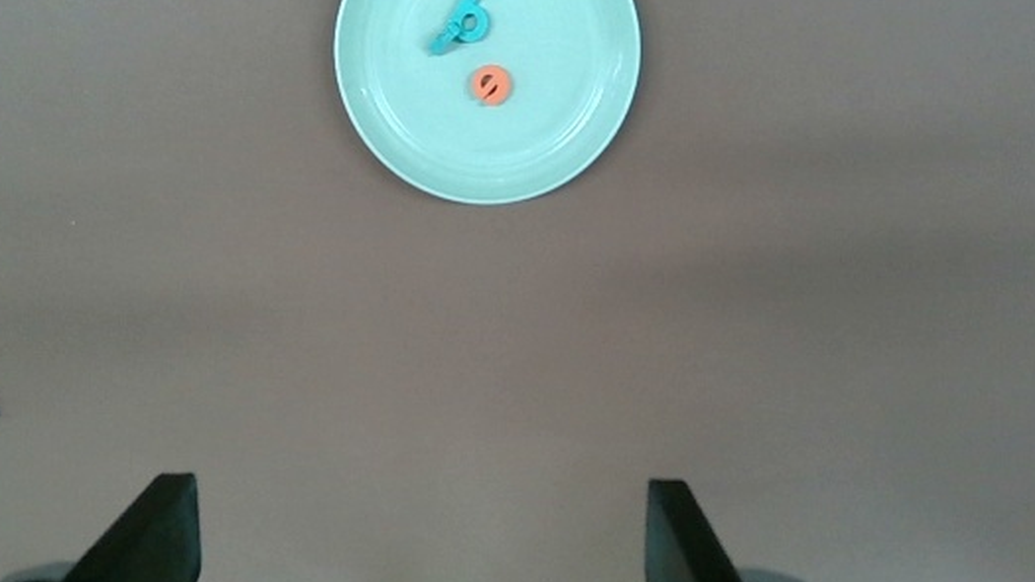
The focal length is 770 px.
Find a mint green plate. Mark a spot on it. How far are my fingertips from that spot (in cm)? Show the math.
Where the fingertips would meet: at (429, 496), depth ≈ 16.4 cm
Mint green plate: at (564, 36), depth ≈ 51.0 cm
Ahead = object depth − fingertip depth = 51.0 − 16.4 = 34.6 cm
Right of the fingertips ≈ 6.7 cm
Down from the fingertips ≈ -18.1 cm
Straight-line distance = √(ahead² + right² + down²) = √(34.6² + 6.7² + (-18.1)²) = 39.6 cm
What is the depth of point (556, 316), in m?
0.570
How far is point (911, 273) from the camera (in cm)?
55.2
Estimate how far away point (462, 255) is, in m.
0.559
